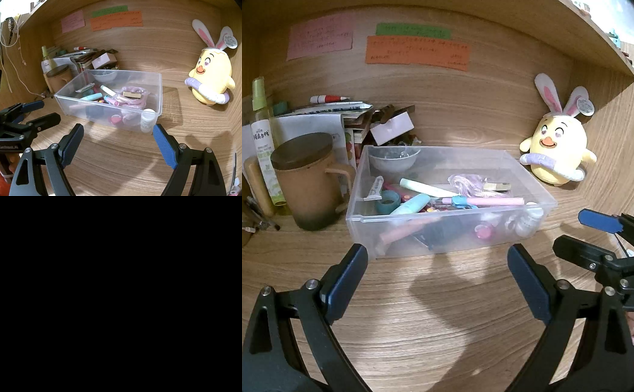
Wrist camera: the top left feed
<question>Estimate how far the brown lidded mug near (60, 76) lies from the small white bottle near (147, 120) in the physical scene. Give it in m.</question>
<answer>0.282 meters</answer>
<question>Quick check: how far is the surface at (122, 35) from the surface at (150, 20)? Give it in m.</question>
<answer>0.121 meters</answer>
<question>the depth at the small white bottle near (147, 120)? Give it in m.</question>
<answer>0.177 meters</answer>
